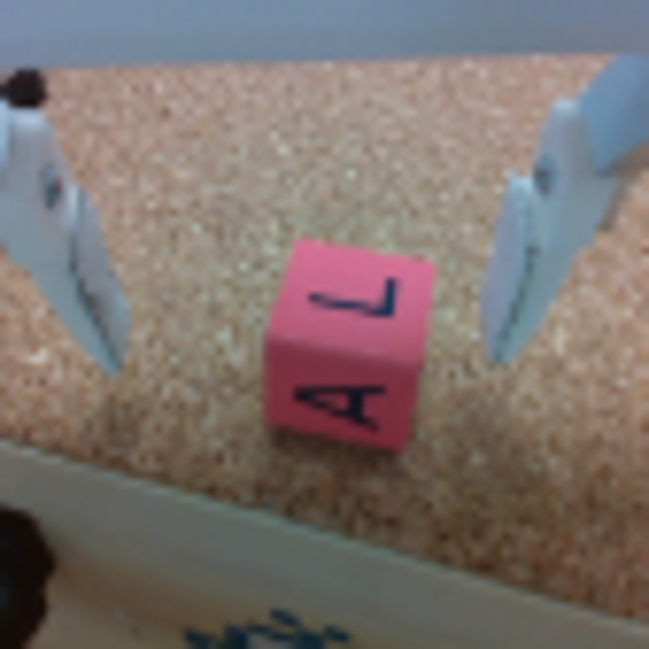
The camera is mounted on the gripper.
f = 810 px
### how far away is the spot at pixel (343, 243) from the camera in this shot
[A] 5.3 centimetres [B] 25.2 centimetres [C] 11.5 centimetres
B

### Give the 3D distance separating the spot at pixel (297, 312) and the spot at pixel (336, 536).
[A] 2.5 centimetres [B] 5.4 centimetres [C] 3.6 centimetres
B

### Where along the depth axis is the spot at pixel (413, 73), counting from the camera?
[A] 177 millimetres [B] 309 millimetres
B

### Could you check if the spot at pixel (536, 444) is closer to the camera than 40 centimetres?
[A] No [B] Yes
B

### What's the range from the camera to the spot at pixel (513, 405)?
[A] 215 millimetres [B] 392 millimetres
A

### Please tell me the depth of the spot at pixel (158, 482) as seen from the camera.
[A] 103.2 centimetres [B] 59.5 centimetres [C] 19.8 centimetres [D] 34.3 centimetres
C

